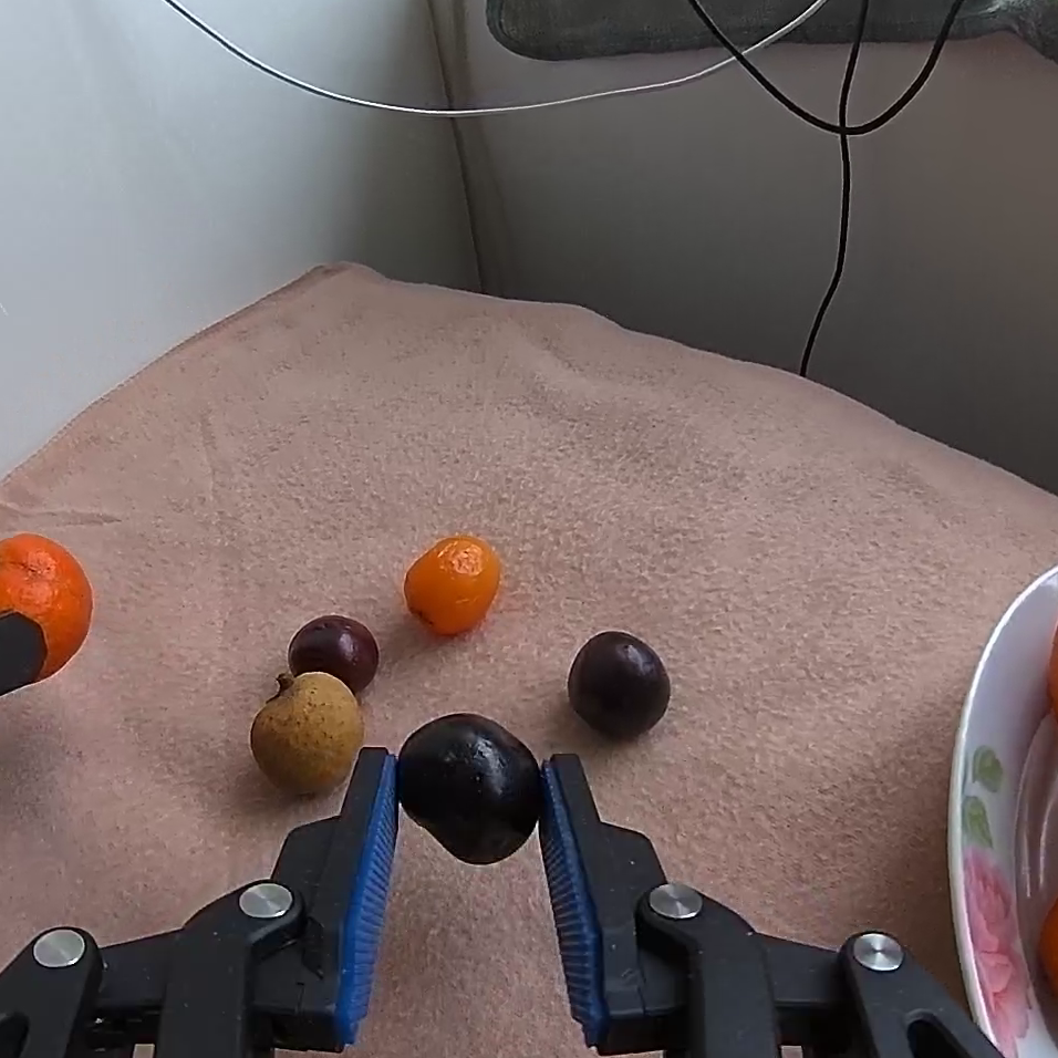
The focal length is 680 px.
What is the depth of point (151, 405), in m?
0.303
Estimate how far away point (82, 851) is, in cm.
15.8
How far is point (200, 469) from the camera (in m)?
0.263
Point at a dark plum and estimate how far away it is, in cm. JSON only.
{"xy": [470, 800], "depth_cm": 10.9}
